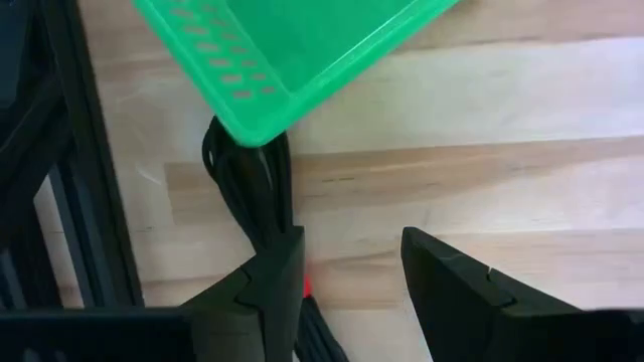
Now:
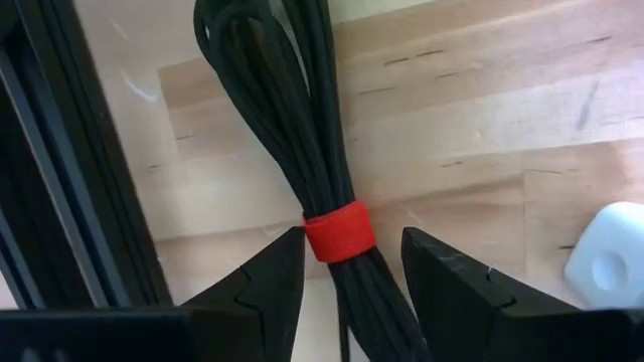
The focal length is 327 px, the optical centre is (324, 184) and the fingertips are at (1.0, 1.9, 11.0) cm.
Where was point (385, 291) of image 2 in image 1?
[322, 331]
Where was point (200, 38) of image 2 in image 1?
[205, 158]
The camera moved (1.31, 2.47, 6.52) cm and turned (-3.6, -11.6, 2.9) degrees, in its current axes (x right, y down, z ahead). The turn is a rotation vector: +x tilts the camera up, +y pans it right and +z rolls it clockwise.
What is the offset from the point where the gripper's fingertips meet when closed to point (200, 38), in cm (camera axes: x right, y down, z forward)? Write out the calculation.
In image 1: (205, 158)
Lens distortion: small
Corrected for the turn = (205, 158) rotated by (3.6, 11.6, -2.9) degrees = (274, 143)
Shift in y = 143 − 38 = 105 px
Pixels from centre = 143 − 184 = -41 px
Depth = (focal length × move down − pixels from centre × move ahead) / shift = (327 × 2.47 − (-41) × 6.52) / 105 = (807.69 − (-267.32)) / 105 = 1075.01 / 105 = 10.2 cm
Right of the camera = (x − centre x) × depth / focal length = (200 − 324) × 10.2 / 327 = -3.9 cm
Down from the camera = (y − centre y) × depth / focal length = (38 − 184) × 10.2 / 327 = -4.6 cm
Offset = (right, down, depth) − fingertips = (-3.9, -4.6, 10.2) − (1.0, 1.9, 11.0) = (-4.9, -6.5, -0.8) cm
Between the fingers? no
